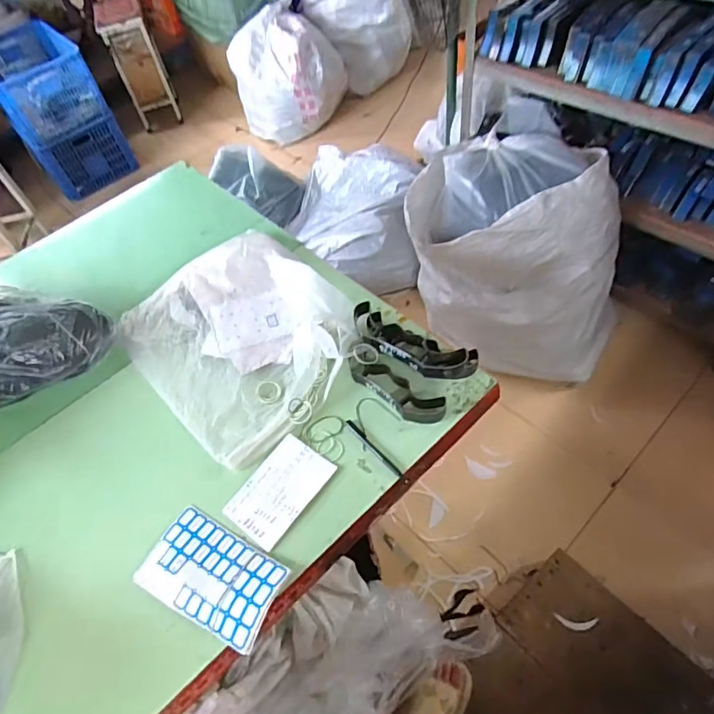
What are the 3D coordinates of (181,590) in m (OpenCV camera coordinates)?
(-0.239, 0.318, 0.691)

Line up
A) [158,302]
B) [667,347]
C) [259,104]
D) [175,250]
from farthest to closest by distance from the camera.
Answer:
1. [259,104]
2. [667,347]
3. [175,250]
4. [158,302]

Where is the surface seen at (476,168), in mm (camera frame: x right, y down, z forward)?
(324, -513, 1373)

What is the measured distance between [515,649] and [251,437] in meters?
0.799

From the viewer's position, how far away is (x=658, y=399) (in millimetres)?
1531

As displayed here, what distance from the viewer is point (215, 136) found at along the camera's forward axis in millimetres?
2644

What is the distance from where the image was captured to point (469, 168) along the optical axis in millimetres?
1376

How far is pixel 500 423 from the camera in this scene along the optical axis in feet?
5.250

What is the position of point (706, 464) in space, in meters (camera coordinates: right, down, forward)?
(0.972, 0.298, 1.406)

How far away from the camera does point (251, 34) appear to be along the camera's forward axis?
7.404ft

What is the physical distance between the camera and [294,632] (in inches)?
30.75

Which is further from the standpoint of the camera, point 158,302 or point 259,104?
point 259,104

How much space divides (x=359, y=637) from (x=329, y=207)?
4.985 ft

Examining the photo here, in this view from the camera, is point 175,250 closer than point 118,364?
No

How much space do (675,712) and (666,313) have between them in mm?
1078

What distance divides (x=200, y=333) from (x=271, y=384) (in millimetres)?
181

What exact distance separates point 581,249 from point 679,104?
1.238ft

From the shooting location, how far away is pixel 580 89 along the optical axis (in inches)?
52.23

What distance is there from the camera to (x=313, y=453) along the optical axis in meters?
0.797

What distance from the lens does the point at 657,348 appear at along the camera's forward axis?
1.592 m

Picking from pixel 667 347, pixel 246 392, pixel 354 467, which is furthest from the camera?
pixel 667 347

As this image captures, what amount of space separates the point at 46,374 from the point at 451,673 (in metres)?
1.020

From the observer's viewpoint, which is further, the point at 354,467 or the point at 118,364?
the point at 118,364
